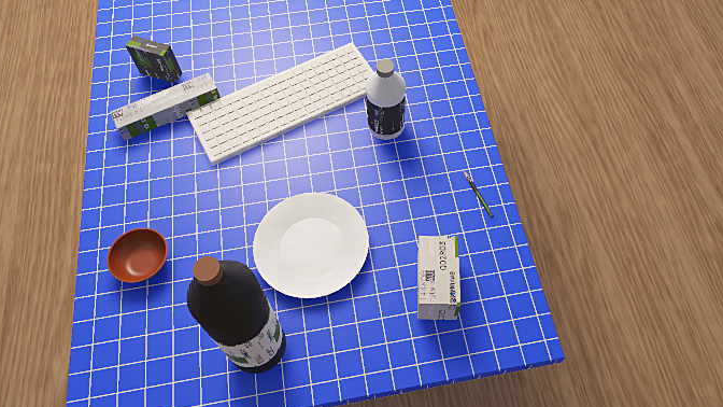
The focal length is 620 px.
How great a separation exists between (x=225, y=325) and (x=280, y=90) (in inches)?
22.58

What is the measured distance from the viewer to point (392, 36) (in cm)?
128.5

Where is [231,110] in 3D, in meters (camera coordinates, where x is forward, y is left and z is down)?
(1.189, 0.245, -0.177)

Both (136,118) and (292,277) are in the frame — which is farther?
(136,118)

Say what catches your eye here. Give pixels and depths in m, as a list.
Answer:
- box (154, 59): 1.197 m
- keyboard (280, 102): 1.193 m
- plate (310, 244): 1.064 m
- bowl (137, 255): 1.069 m

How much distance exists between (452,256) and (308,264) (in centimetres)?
24.4

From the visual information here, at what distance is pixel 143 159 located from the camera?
1165mm

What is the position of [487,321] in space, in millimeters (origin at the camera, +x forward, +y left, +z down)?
(990, -201, 187)

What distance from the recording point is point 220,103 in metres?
1.20

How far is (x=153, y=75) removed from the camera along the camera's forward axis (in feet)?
4.11

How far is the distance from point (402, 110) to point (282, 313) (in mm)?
409

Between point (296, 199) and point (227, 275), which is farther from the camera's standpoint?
point (296, 199)

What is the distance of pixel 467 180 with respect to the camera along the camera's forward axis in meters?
1.11

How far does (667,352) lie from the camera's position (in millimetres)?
1555

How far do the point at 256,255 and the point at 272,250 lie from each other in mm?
30

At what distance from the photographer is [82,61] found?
2.10 metres

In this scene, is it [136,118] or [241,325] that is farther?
[136,118]

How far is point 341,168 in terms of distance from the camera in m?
1.14
